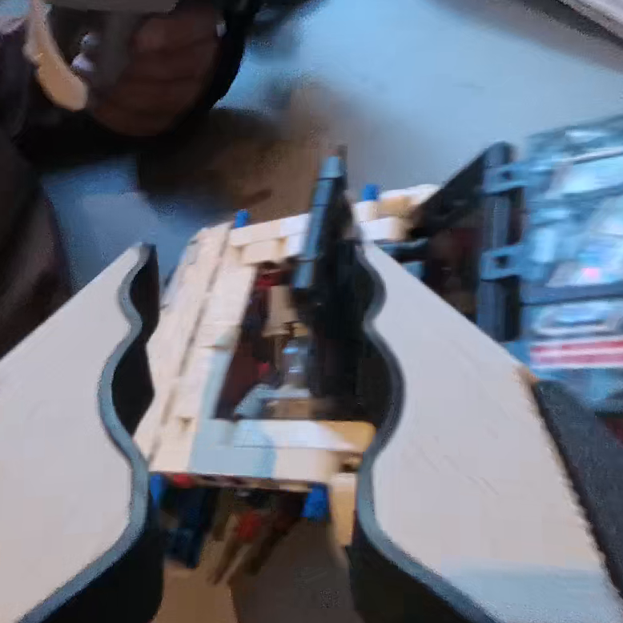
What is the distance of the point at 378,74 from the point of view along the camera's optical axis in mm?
322

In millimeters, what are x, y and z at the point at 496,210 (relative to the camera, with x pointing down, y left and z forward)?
(-23, -41, 152)

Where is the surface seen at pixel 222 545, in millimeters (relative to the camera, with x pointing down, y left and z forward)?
(76, 30, 207)

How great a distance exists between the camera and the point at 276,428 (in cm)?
16.5

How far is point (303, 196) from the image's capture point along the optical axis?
0.29 meters

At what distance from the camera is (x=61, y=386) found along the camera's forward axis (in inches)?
3.57

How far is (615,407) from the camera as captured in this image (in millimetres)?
114

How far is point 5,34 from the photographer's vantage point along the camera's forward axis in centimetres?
39.2

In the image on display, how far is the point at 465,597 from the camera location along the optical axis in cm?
6.7

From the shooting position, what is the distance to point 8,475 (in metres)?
0.08

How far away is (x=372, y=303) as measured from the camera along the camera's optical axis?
0.396 ft
